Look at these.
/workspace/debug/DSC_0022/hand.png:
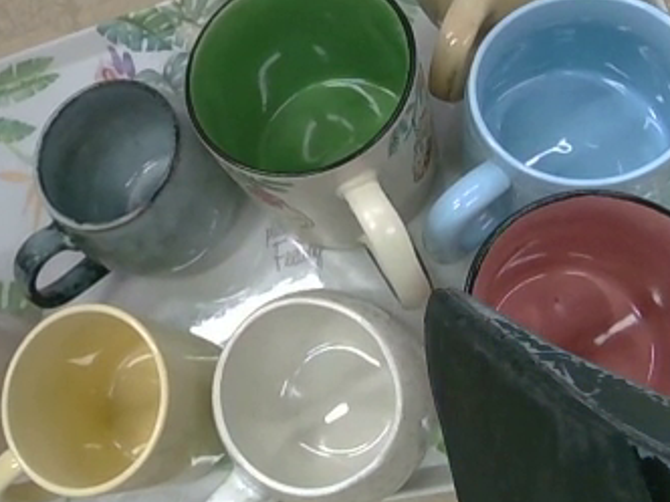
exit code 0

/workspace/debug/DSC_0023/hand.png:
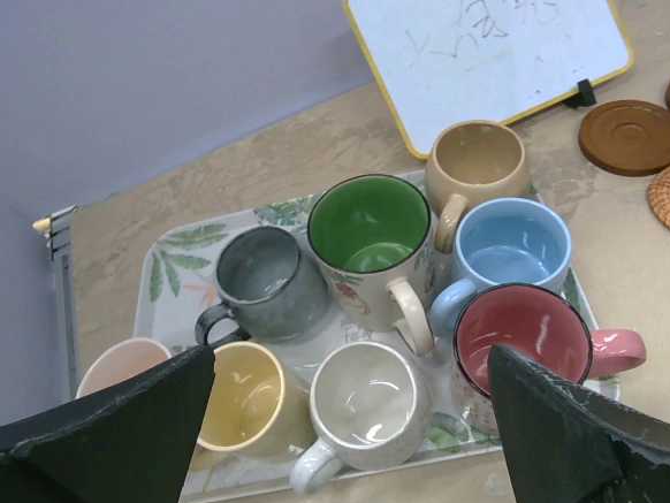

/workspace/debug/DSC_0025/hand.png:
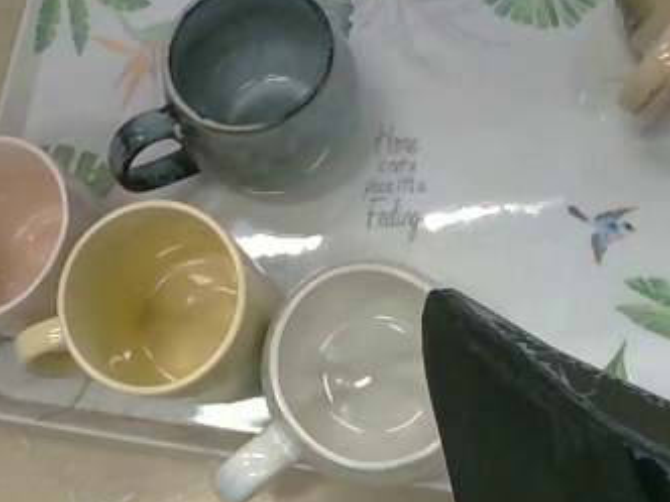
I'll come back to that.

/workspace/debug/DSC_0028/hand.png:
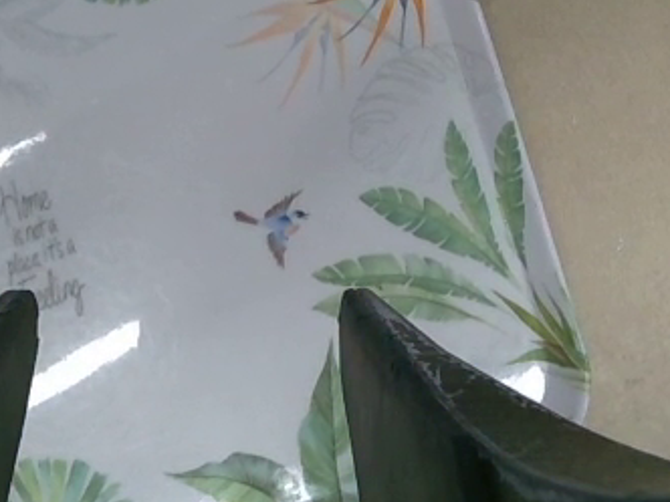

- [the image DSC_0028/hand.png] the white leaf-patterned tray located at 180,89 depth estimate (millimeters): 350
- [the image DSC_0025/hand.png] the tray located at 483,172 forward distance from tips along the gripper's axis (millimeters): 192
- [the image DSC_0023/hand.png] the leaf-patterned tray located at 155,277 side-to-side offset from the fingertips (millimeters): left: 243
